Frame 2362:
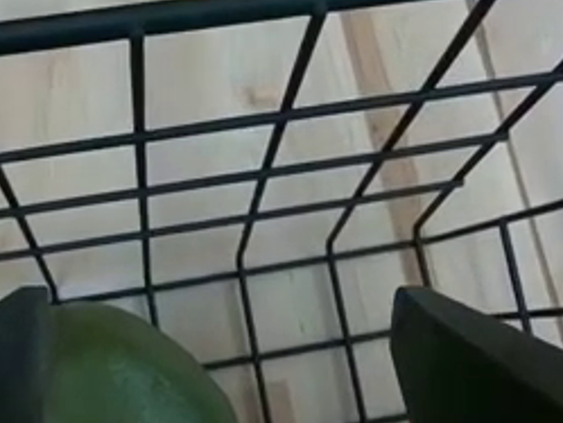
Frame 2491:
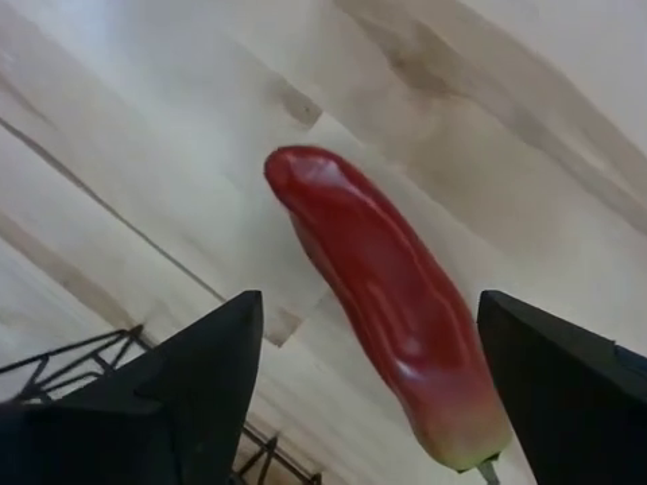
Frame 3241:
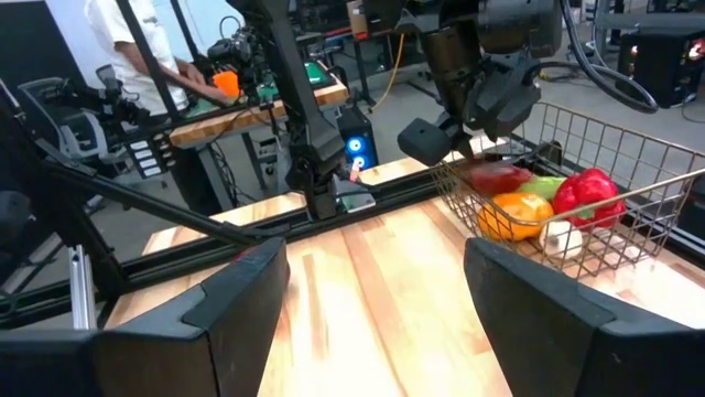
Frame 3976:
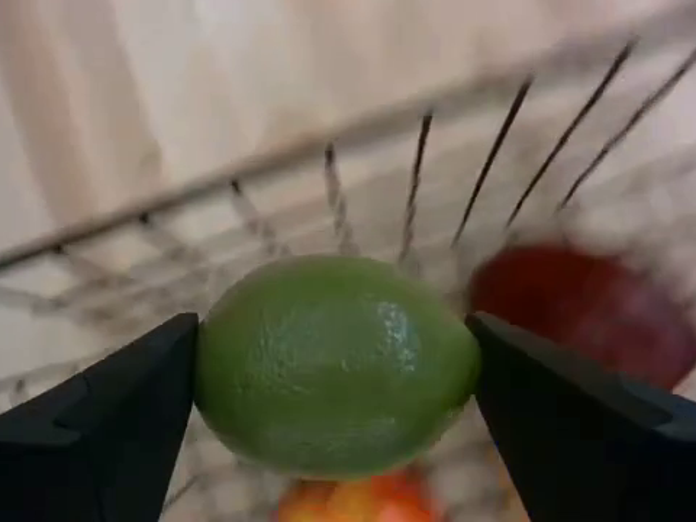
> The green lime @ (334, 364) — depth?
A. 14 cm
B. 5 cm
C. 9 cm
C
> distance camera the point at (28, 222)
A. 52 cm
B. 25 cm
B
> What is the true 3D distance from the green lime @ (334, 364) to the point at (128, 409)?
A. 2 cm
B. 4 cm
B
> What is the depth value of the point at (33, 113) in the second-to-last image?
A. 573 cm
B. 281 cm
B
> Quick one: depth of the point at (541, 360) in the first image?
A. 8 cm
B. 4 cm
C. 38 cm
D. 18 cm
A
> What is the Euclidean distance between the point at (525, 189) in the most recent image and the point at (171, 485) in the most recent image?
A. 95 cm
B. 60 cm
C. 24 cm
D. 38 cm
C
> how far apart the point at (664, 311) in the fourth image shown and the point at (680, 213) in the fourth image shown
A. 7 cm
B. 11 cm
B
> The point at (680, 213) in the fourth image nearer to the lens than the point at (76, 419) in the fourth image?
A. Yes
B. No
B
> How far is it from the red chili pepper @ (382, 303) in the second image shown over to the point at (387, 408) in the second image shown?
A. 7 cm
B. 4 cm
A
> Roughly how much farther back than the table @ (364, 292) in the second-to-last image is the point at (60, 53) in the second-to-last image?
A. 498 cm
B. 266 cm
B
